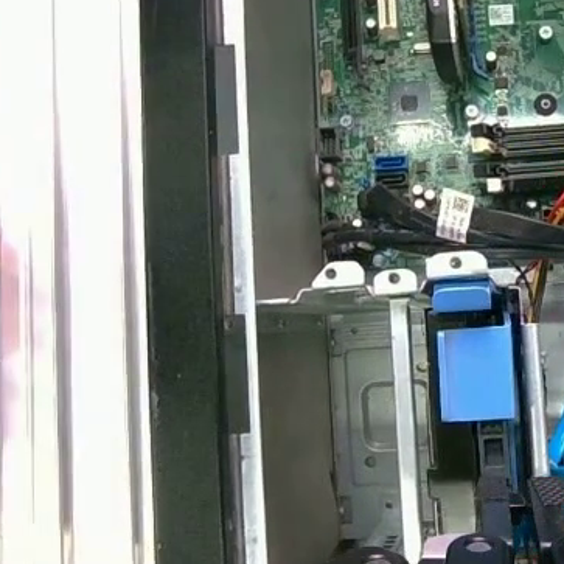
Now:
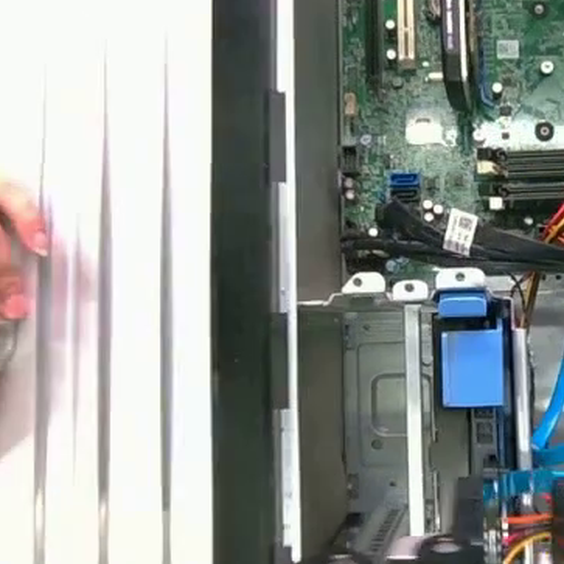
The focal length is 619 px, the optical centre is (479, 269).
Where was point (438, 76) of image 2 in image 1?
[425, 47]
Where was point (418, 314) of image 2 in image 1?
[407, 310]
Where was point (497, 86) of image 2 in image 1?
[491, 55]
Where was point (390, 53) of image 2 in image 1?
[370, 23]
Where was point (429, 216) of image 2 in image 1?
[420, 203]
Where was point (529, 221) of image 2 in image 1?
[532, 204]
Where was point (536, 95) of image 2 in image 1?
[535, 64]
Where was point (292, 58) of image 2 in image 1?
[242, 3]
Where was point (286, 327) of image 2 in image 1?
[244, 331]
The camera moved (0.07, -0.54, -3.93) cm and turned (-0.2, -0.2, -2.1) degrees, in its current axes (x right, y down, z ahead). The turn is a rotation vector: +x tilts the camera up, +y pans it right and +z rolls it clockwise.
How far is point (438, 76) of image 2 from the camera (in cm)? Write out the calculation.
Same point in image 1: (425, 47)
Lens distortion: small
Corrected for the turn = (425, 47) rotated by (0.2, 0.2, 2.1) degrees = (435, 43)
Disparity in y = 43 - 76 = -33 px
Pixels from centre = 43 - 269 = -226 px
Depth = (focal length * move down - pixels from centre * move ahead) / disparity = (619 * (-0.54) - (-226) * (-3.93)) / (-33) = (-334.26 - 888.18) / (-33) = -1222.44 / (-33) = 37.0 cm
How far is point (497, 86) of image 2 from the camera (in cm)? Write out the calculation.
Same point in image 1: (491, 55)
Lens distortion: small
Corrected for the turn = (491, 55) rotated by (0.2, 0.2, 2.1) degrees = (501, 53)
Disparity in y = 53 - 86 = -33 px
Pixels from centre = 53 - 269 = -216 px
Depth = (focal length * move down - pixels from centre * move ahead) / disparity = (619 * (-0.54) - (-216) * (-3.93)) / (-33) = (-334.26 - 848.88) / (-33) = -1183.14 / (-33) = 35.9 cm
